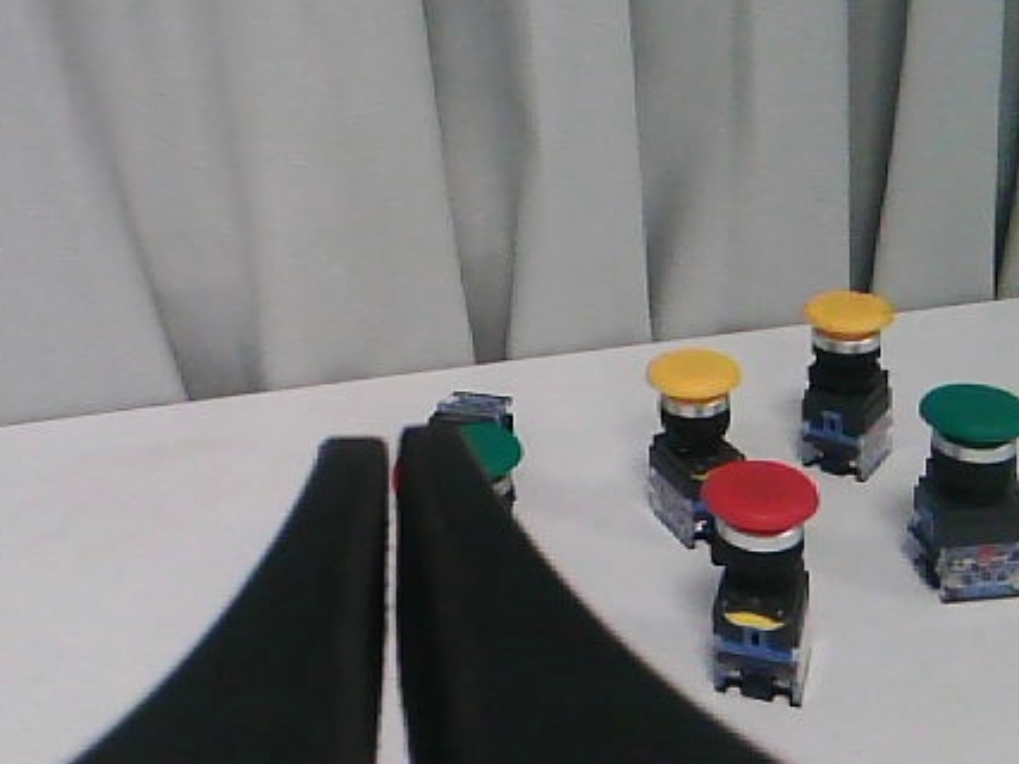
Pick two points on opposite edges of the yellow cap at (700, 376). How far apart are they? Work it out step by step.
True size ≈ 3.7 cm
Edge pixels: (647, 376), (740, 376)
Size in the image = 740 - 647 = 93 px
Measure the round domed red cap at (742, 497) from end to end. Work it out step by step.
True size ≈ 3.8 cm
Edge pixels: (702, 497), (817, 497)
Size in the image = 817 - 702 = 115 px
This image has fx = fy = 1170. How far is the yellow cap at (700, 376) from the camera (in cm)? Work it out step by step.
Distance = focal length * true size / size in the image = 1170 * 3.7 / 93 = 46.5 cm
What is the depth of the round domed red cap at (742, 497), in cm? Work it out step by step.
Distance = focal length * true size / size in the image = 1170 * 3.8 / 115 = 38.7 cm
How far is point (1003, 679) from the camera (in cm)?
41.3
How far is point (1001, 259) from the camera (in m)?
0.704
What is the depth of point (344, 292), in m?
0.670
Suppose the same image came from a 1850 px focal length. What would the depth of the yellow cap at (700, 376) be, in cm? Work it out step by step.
Distance = focal length * true size / size in the image = 1850 * 3.7 / 93 = 73.6 cm
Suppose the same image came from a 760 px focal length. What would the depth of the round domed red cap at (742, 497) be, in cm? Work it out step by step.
Distance = focal length * true size / size in the image = 760 * 3.8 / 115 = 25.1 cm
